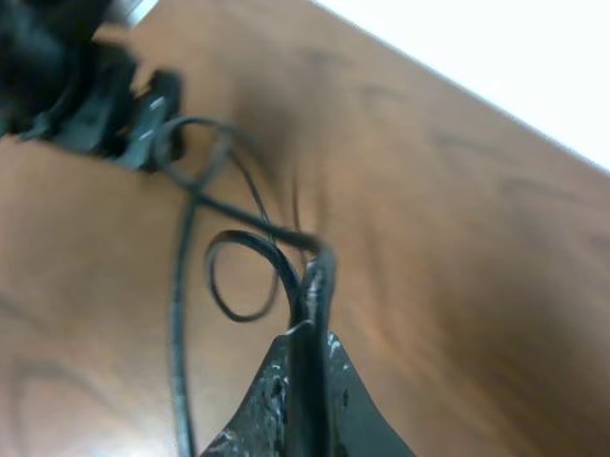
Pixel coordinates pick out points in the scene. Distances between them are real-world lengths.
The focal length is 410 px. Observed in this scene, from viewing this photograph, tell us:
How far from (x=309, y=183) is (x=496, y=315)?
0.23 m

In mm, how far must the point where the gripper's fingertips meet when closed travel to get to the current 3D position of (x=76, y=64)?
219

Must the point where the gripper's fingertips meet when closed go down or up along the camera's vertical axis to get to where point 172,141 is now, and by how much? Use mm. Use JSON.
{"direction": "up", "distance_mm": 89}

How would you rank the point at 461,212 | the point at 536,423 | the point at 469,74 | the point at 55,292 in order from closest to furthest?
the point at 536,423 < the point at 55,292 < the point at 461,212 < the point at 469,74

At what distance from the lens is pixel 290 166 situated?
1.506 ft

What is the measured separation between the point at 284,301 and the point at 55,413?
8.27 inches

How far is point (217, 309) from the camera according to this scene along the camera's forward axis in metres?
0.38

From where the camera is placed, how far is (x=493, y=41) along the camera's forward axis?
0.46 meters

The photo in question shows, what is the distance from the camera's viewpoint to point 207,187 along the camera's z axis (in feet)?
1.44

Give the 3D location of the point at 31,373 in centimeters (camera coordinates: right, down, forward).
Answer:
(-23.3, 12.4, 34.4)

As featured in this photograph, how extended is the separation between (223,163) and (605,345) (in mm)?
419

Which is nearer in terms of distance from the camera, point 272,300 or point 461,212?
point 272,300

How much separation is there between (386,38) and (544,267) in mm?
353

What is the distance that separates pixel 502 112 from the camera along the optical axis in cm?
51.5

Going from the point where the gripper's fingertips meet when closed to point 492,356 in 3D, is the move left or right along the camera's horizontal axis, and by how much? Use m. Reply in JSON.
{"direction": "right", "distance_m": 0.172}

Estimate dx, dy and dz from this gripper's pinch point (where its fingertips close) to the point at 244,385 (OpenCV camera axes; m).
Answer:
(-0.050, 0.099, 0.256)

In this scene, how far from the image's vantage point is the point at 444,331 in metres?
0.38

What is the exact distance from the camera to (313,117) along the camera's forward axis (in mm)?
495

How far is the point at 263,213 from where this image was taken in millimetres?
429

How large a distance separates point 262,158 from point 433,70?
0.870 ft

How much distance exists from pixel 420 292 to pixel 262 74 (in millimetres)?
331

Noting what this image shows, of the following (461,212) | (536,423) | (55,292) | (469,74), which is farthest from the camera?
(469,74)

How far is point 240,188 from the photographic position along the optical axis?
0.44m

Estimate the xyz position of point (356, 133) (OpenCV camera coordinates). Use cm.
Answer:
(6.0, -11.1, 48.6)

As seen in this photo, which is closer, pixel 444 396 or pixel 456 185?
pixel 444 396

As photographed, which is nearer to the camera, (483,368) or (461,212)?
(483,368)

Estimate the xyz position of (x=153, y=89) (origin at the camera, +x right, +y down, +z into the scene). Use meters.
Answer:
(-0.094, -0.087, 0.253)
